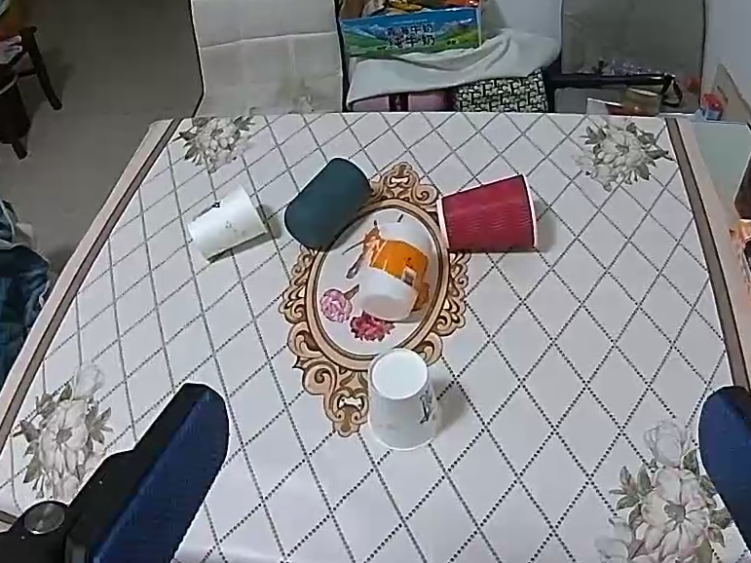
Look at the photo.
**Question:** Turn the picture a full 360 degrees. Is the small white cup at [403, 414] now to the right or left of the white paper cup at [235, 221]?
**Answer:** right

**Question:** Reading the image from left to right, which do you come to first, the small white cup at [403, 414] or the white paper cup at [235, 221]?
**Answer:** the white paper cup

